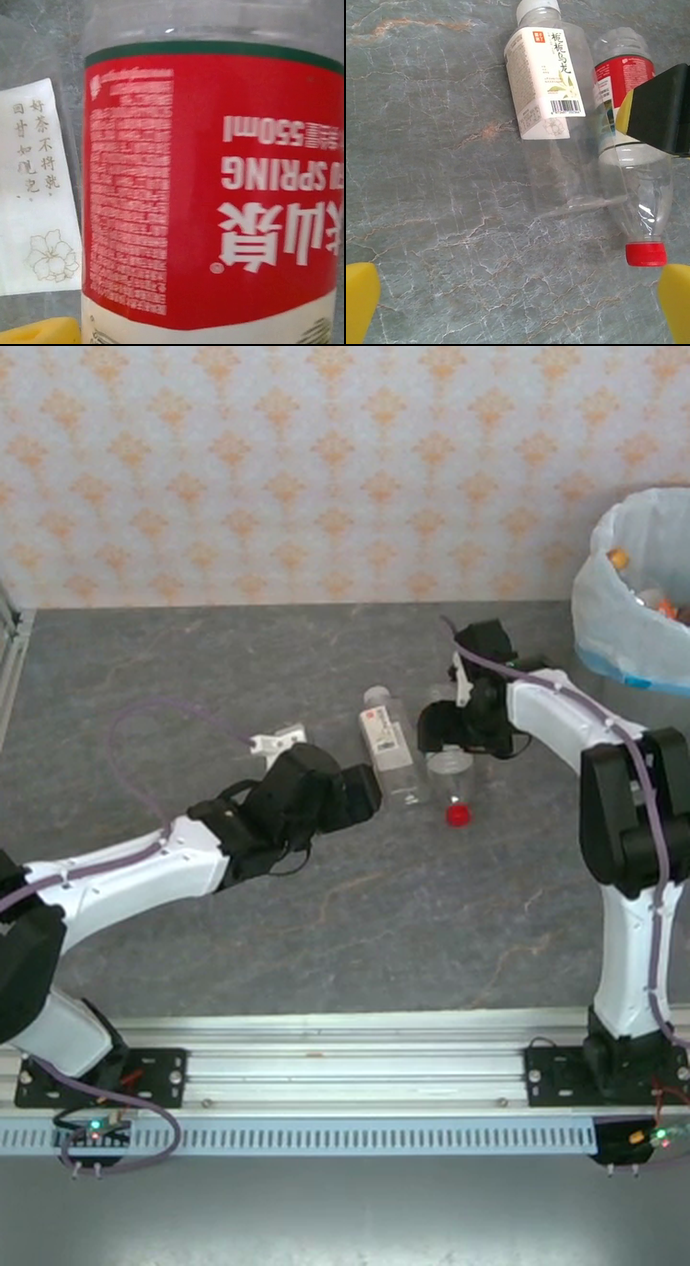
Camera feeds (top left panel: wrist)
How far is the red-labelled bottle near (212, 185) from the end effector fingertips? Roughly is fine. Approx. 2 inches.
